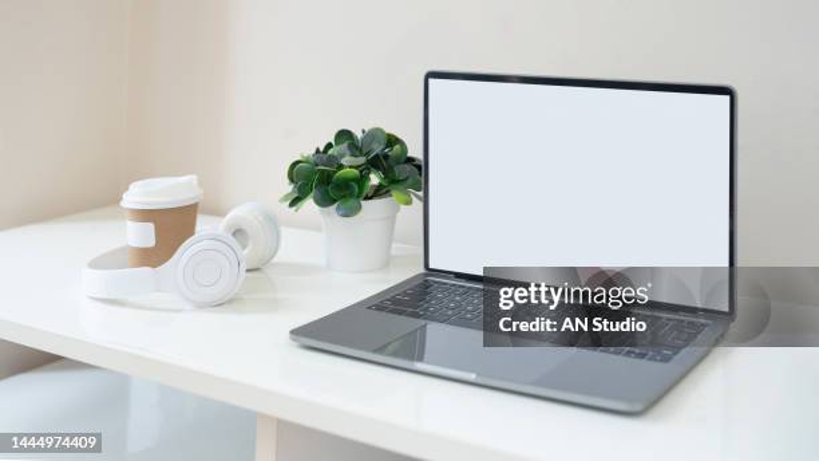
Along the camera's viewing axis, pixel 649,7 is 60.7 in out.
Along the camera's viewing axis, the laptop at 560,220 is 58.0 in out.
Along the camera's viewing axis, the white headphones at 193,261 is 56.9 in out.
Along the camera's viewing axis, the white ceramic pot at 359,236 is 61.9 in out.
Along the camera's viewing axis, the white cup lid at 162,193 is 59.2 in out.
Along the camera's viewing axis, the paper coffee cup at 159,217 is 59.2 in out.
